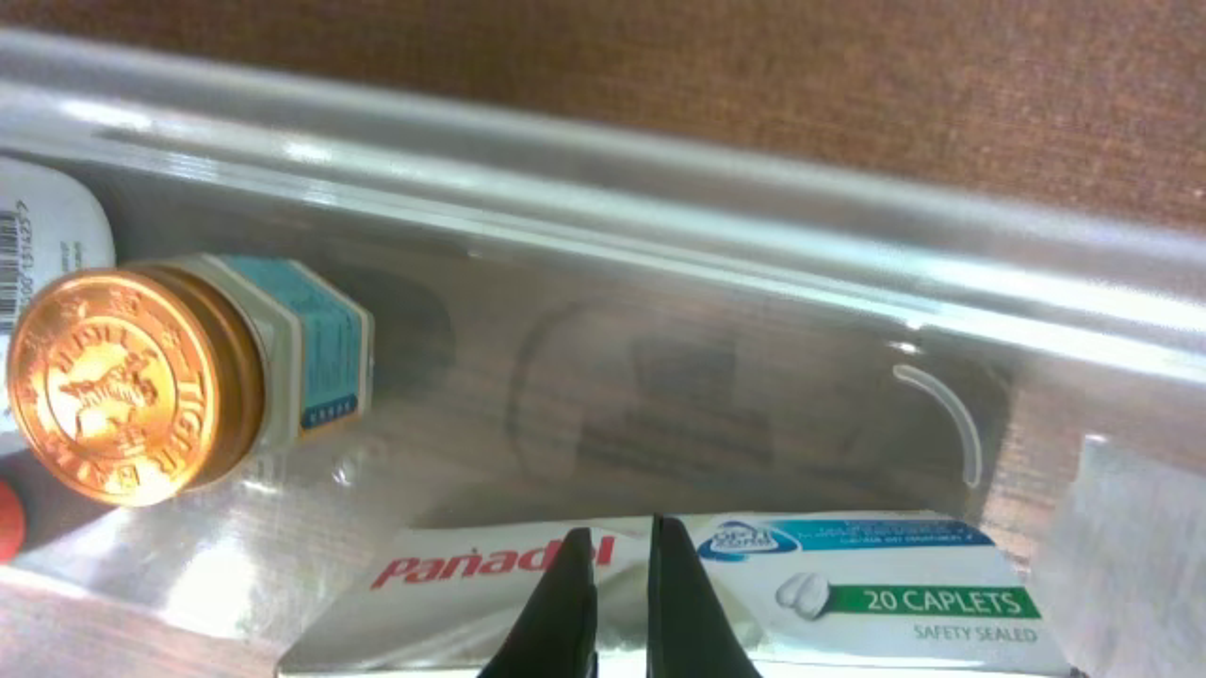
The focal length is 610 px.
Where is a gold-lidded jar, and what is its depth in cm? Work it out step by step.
Pixel: (136, 370)
Opposite edges: (135, 268), (135, 503)
Size in pixels = 503 - 268 = 235 px
Actual size ≈ 3.9 cm
Distance = focal length × actual size / size in pixels = 610 × 3.9 / 235 = 10.1 cm
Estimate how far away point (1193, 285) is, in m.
0.127
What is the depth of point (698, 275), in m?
0.139
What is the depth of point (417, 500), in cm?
15.2
